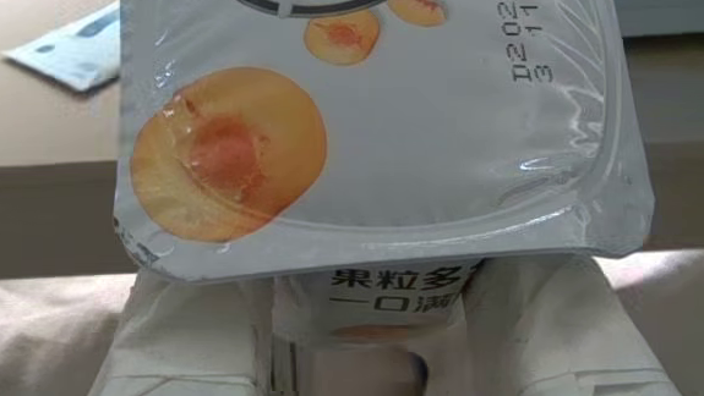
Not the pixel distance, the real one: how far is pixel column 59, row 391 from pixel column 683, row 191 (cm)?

~58 cm

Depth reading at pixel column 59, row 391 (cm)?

~76 cm

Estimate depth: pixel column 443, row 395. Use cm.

~86 cm

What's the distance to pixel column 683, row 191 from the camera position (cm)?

~52 cm

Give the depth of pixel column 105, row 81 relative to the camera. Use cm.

~54 cm

